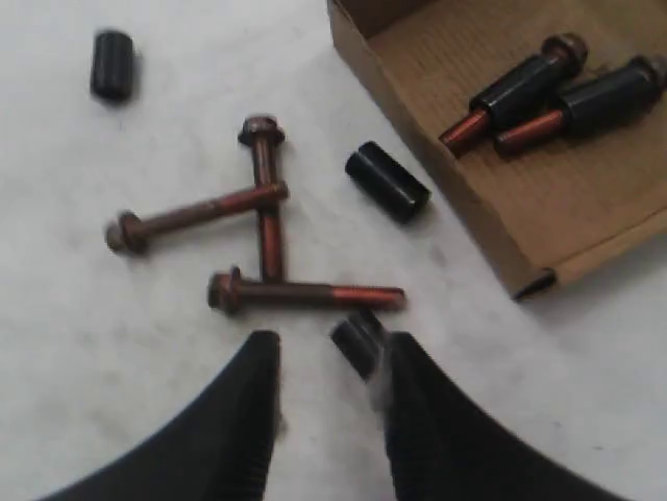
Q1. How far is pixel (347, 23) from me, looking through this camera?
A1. 8.3 inches

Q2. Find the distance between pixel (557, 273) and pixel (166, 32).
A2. 7.7 inches

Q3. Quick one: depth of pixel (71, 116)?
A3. 8.7 inches

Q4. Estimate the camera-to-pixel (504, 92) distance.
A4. 8.4 inches

